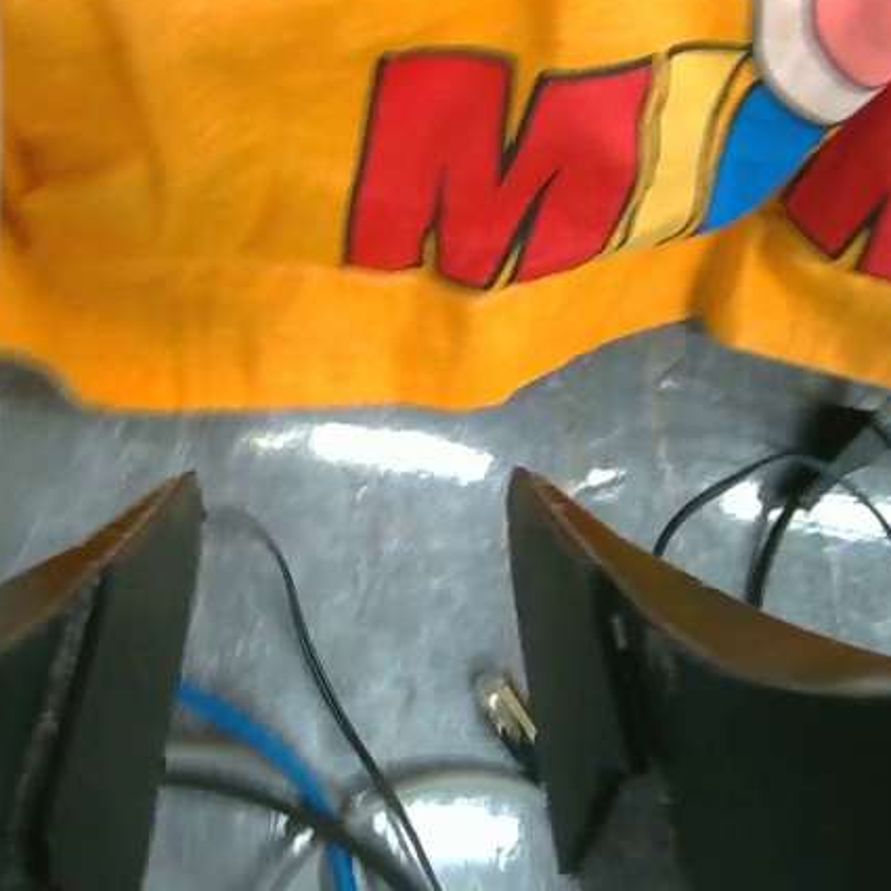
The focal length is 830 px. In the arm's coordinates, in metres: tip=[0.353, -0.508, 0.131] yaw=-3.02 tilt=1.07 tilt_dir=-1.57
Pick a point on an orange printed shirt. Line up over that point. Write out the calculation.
Orange printed shirt: at (202, 202)
Spot straight below the gripper: (277, 512)
Error right in the picture ≈ -0.028 m
Error up in the picture ≈ 0.073 m
Picture right, in the arm's axes = (cos(yaw), sin(yaw)) = (cos(-3.02), sin(-3.02)) = (-0.993, -0.121)
Picture up, in the arm's axes = (-sin(yaw), cos(yaw)) = (0.121, -0.993)
Move = error right * picture right + error up * picture up = -0.028 * (-0.993, -0.121) + 0.073 * (0.121, -0.993) = (0.037, -0.069) m
New position = tip + move = (0.353, -0.508) + (0.037, -0.069) = (0.390, -0.577) m
Length of the move = sqrt(0.037^2 + (-0.069)^2) = 0.078 m
Lined up before moving (within 0.02 m)? 0.078 >= 0.02, so no
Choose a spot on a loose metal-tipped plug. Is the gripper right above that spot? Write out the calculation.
Loose metal-tipped plug: at (504, 705)
Spot straight below the gripper: (277, 512)
Error right in the picture ≈ 0.074 m
Error up in the picture ≈ -0.060 m
Picture right, in the arm's axes = (cos(yaw), sin(yaw)) = (cos(-3.02), sin(-3.02)) = (-0.993, -0.121)
Picture up, in the arm's axes = (-sin(yaw), cos(yaw)) = (0.121, -0.993)
Move = error right * picture right + error up * picture up = 0.074 * (-0.993, -0.121) + (-0.060) * (0.121, -0.993) = (-0.081, 0.051) m
New position = tip + move = (0.353, -0.508) + (-0.081, 0.051) = (0.272, -0.457) m
Length of the move = sqrt((-0.081)^2 + 0.051^2) = 0.096 m
Lined up (within 0.02 m)? 0.096 >= 0.02, so no
